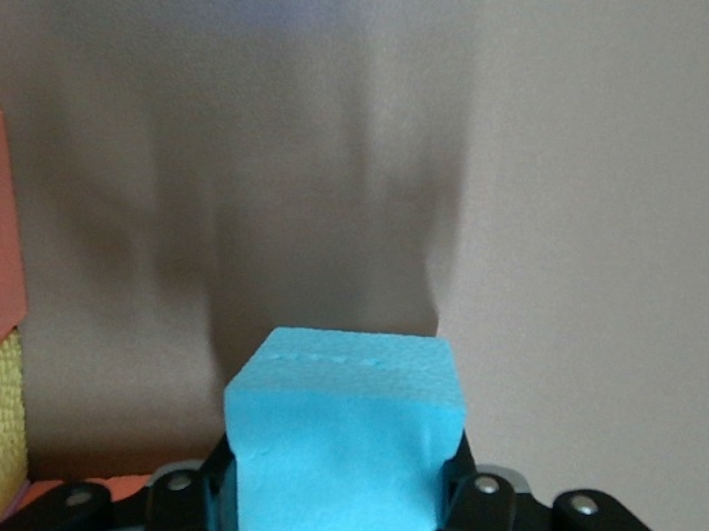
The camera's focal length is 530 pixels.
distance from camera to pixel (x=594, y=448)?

21.4 cm

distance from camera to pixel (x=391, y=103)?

15.5 cm

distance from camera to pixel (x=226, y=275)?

17.0 cm

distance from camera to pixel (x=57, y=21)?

14.0 cm

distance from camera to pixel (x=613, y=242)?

17.9 cm

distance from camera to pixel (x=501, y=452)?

20.9 cm

